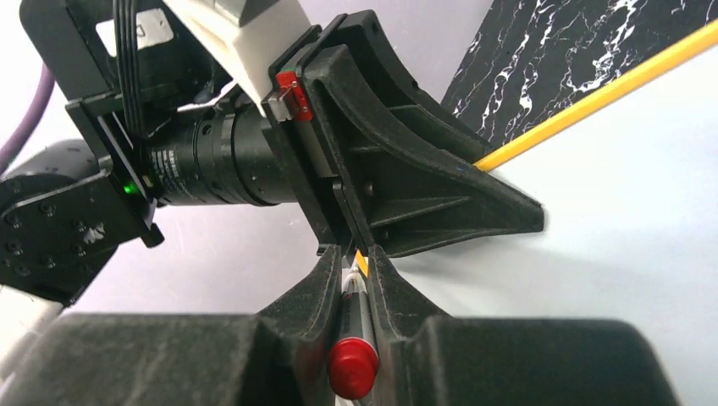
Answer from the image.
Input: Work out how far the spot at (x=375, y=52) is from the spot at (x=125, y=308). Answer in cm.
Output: 58.6 cm
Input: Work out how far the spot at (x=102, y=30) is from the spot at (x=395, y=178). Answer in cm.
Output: 14.5 cm
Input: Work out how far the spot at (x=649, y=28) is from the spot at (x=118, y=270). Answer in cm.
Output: 74.6 cm
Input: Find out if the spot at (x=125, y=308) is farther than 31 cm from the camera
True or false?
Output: true
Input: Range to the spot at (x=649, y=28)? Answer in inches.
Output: 15.5 in
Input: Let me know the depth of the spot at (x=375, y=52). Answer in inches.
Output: 6.1 in
